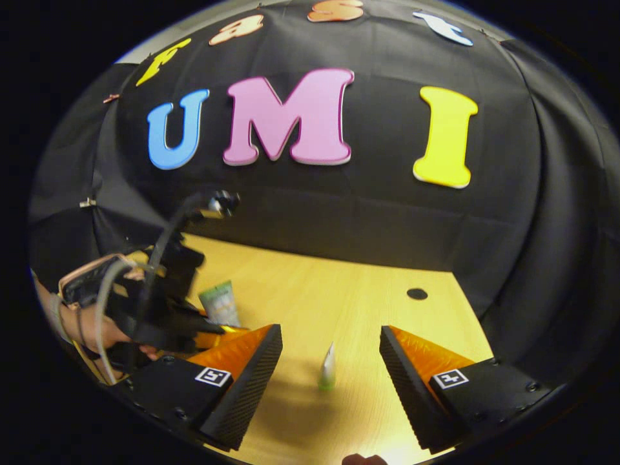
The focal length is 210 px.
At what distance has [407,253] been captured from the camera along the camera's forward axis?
0.55 metres

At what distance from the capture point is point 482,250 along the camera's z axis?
460 mm

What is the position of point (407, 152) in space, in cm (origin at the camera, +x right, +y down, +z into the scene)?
(23.2, -22.4, 42.5)

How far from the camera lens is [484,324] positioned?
0.49 metres

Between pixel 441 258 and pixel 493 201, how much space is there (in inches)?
10.09

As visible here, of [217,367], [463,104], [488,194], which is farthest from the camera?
[488,194]

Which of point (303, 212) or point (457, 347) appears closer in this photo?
point (457, 347)

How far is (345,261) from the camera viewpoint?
0.61 metres

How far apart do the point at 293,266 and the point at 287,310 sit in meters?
0.19

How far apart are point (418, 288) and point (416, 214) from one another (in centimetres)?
22.8

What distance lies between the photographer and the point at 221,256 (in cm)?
63.6

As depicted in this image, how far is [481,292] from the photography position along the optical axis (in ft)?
1.68

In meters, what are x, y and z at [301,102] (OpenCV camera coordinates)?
(-0.032, -0.371, 0.420)

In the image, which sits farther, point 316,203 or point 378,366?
point 316,203

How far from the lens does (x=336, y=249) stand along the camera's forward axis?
0.60m

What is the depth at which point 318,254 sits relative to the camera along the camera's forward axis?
619 mm

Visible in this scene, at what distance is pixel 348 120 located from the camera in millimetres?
426

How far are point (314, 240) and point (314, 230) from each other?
36 millimetres

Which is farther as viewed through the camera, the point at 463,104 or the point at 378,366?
the point at 463,104

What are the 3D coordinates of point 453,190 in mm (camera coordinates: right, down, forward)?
(366, -127, 429)

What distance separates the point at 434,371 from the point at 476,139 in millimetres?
588

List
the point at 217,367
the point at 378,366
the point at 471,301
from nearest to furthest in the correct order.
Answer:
the point at 217,367
the point at 378,366
the point at 471,301

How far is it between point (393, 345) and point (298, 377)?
0.804 ft
